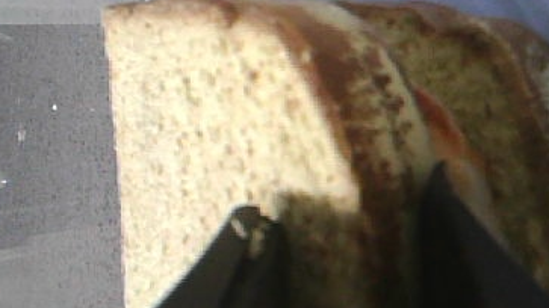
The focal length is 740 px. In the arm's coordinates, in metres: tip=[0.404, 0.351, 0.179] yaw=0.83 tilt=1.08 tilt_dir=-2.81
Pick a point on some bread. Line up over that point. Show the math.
Bread: at (272, 104)
Going straight down, the gripper lands at: (352, 257)
Error right in the image ≈ 0.001 m
Error up in the image ≈ 0.024 m
Image right, in the arm's axes = (cos(yaw), sin(yaw)) = (cos(0.83), sin(0.83)) = (0.675, 0.738)
Image up, in the arm's axes = (-sin(yaw), cos(yaw)) = (-0.738, 0.675)
Move = error right · image right + error up · image up = 0.001 · (0.675, 0.738) + 0.024 · (-0.738, 0.675) = (-0.017, 0.017) m
Target = tip + move = (0.404, 0.351) + (-0.017, 0.017) = (0.387, 0.368) m
Distance to move = √((-0.017)² + 0.017²) = 0.024 m
Lined up already (within 0.02 m)? 0.024 ≥ 0.02, so no
